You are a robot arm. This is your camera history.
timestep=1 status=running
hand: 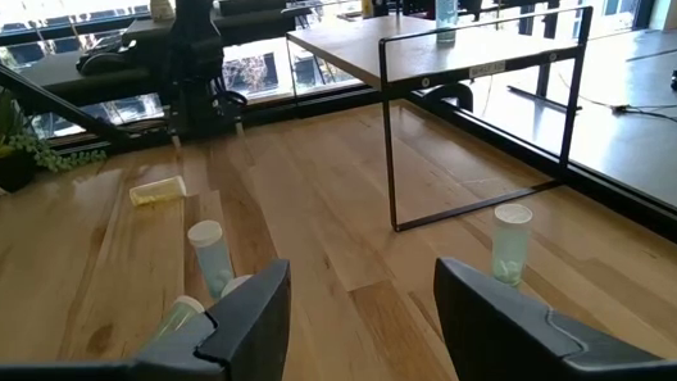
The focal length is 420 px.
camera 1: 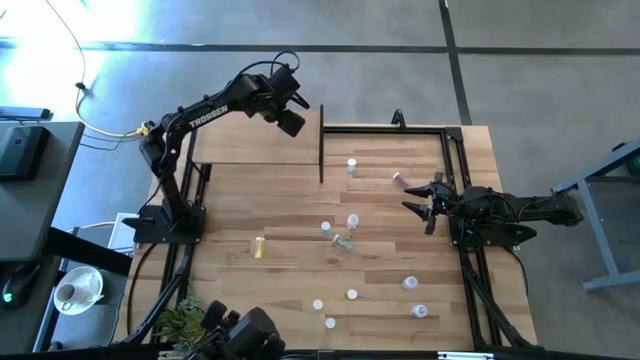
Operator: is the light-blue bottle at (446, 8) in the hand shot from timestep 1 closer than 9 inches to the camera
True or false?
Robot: False.
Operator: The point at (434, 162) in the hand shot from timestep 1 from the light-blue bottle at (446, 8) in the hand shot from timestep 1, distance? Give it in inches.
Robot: 7.4 inches.
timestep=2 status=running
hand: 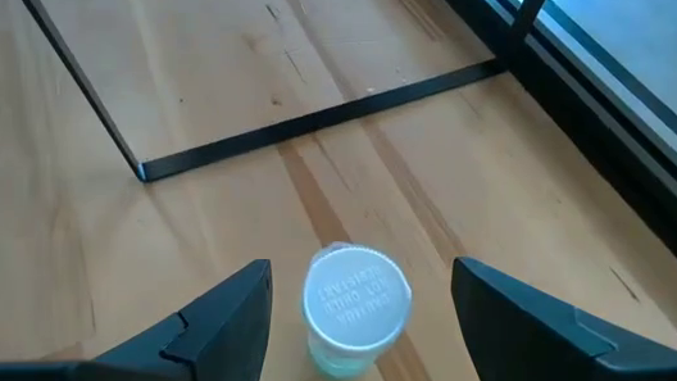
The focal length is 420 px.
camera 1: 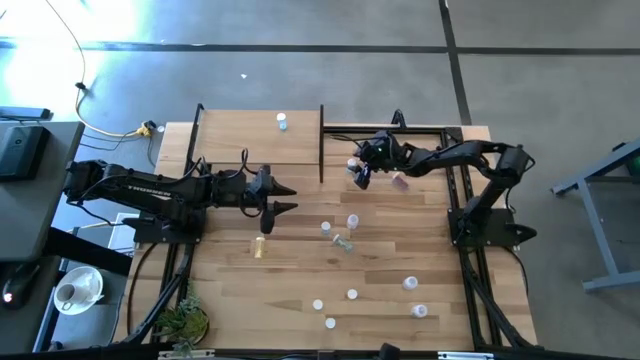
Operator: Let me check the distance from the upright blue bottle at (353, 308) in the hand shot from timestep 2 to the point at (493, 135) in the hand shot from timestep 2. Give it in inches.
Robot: 5.8 inches.
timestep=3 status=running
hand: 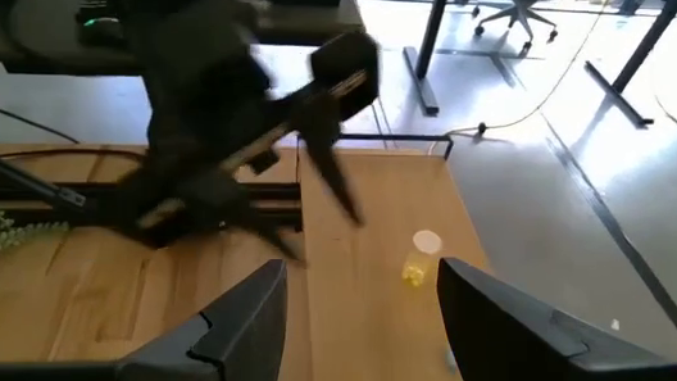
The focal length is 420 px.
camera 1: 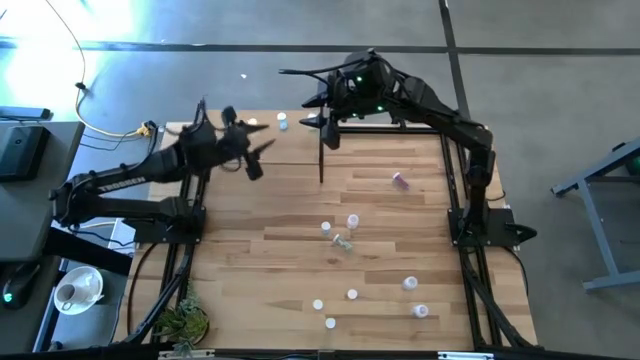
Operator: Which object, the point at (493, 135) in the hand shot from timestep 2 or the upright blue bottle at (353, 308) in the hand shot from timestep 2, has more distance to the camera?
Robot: The point at (493, 135) in the hand shot from timestep 2.
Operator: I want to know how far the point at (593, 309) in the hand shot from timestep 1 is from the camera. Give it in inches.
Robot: 11.8 inches.
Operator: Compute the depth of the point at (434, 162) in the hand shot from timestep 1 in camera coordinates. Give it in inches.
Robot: 21.2 inches.
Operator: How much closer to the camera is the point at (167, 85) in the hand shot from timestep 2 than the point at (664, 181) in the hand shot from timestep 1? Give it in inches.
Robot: 71.1 inches.
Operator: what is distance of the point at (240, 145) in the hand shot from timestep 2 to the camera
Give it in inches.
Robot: 7.7 inches.
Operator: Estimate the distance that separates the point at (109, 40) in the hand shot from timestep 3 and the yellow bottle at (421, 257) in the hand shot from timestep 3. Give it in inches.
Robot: 30.3 inches.
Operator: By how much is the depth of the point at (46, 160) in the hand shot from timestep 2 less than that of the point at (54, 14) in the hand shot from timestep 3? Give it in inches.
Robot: 27.4 inches.
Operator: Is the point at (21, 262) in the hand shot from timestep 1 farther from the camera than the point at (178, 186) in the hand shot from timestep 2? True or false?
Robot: True.
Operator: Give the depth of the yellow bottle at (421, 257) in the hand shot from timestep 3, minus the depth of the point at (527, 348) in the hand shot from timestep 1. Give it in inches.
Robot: 14.8 inches.
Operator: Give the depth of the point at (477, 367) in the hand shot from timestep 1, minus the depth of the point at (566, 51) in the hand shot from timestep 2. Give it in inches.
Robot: -5.4 inches.
